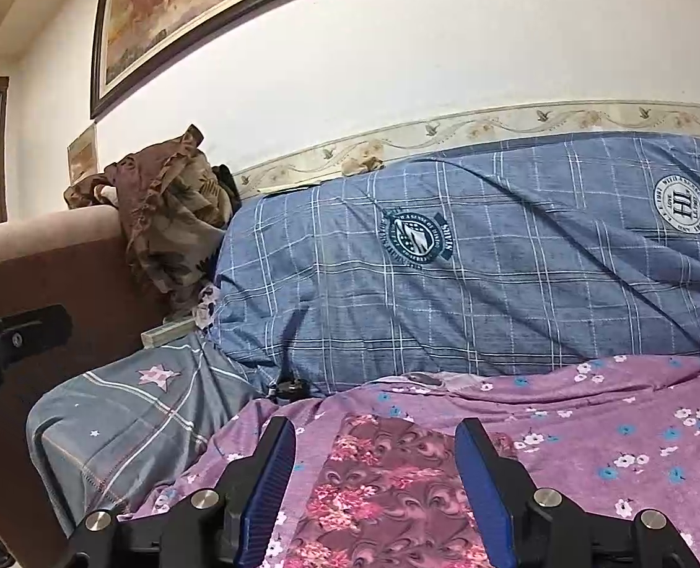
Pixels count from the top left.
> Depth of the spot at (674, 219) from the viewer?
51.0 cm
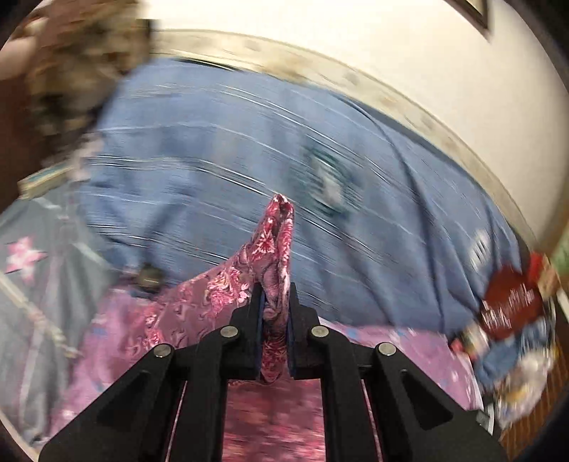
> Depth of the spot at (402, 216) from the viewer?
40.1 cm
